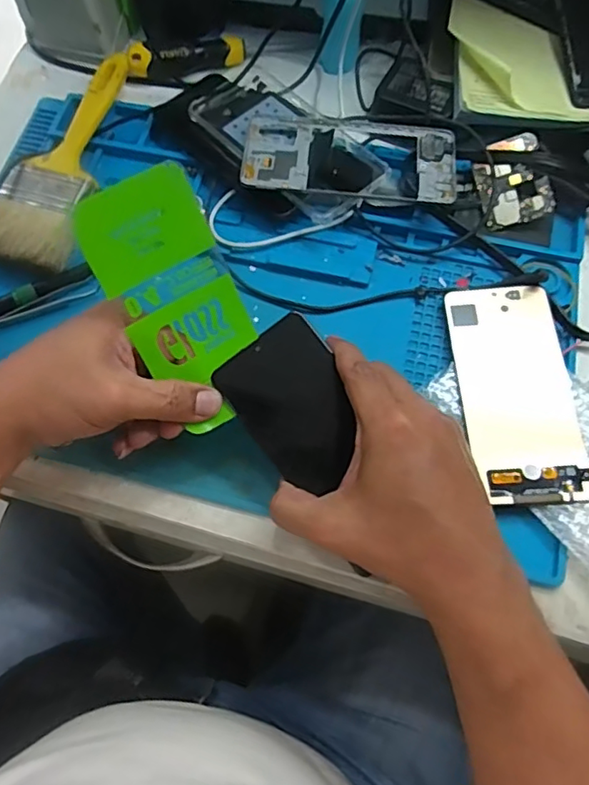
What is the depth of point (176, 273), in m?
0.319
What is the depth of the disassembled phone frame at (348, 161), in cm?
43.7
